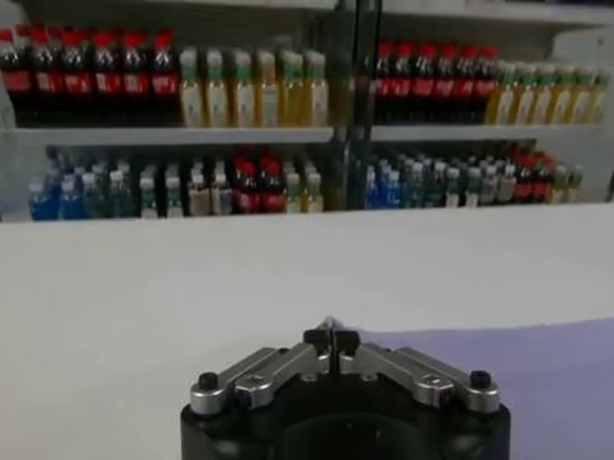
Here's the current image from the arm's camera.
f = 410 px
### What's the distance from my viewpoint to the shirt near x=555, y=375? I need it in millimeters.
approx. 267 mm

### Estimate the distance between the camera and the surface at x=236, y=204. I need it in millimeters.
approx. 1272 mm

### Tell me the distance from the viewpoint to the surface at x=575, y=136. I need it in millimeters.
approx. 1566 mm

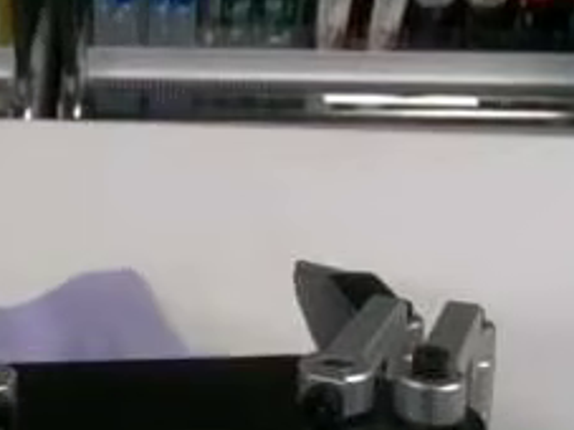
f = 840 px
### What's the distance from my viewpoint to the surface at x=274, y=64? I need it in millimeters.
approx. 1142 mm

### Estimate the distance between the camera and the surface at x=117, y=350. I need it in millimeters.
approx. 238 mm

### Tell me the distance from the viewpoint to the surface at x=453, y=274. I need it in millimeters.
approx. 282 mm

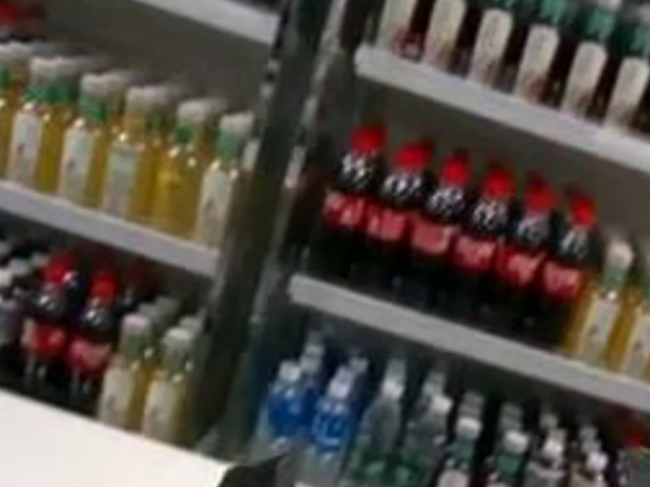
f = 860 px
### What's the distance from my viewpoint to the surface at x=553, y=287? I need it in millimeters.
approx. 1299 mm

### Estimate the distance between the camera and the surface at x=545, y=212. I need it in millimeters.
approx. 1309 mm

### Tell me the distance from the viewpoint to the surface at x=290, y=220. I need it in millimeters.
approx. 1264 mm

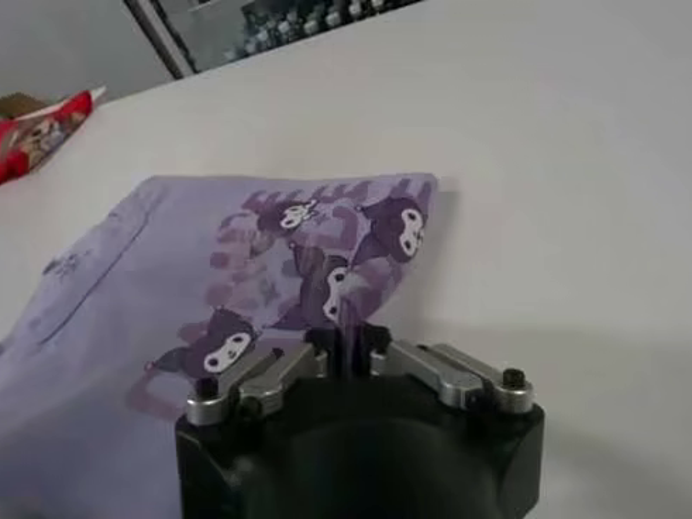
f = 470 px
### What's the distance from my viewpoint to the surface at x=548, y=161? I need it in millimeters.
approx. 287 mm

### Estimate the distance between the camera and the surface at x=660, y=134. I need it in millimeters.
approx. 271 mm

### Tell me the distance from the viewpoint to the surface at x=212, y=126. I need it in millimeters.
approx. 501 mm

